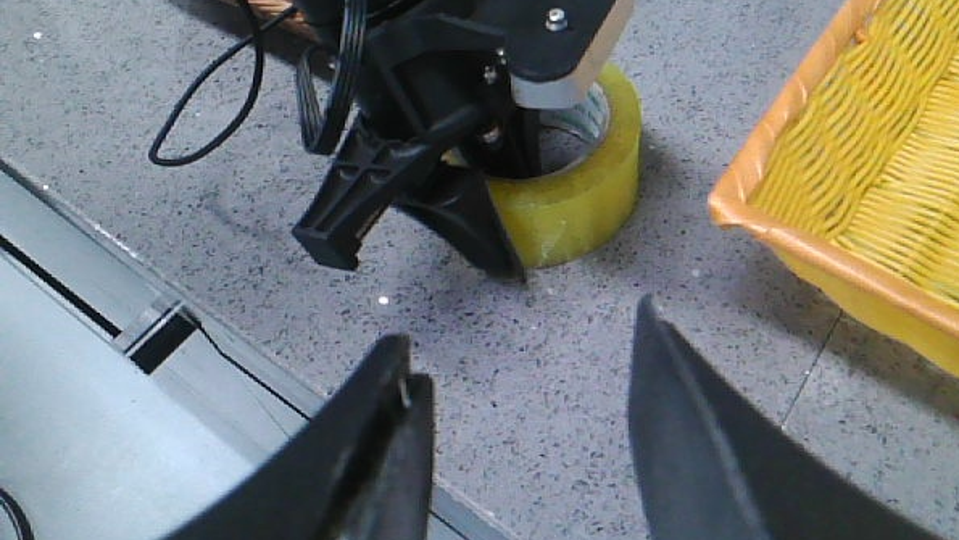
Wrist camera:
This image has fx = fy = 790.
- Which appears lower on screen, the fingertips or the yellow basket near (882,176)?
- The fingertips are lower in the photo.
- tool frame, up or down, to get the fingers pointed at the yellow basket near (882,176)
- You'd move down.
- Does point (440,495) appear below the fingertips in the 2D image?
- Yes.
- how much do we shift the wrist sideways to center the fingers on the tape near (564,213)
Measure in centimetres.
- That's 1.9 centimetres to the right.
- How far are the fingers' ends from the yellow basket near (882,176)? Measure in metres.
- About 0.312 metres.
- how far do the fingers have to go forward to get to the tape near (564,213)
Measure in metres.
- About 0.223 metres along the axis.
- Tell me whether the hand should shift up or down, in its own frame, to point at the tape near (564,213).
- You'd move down.
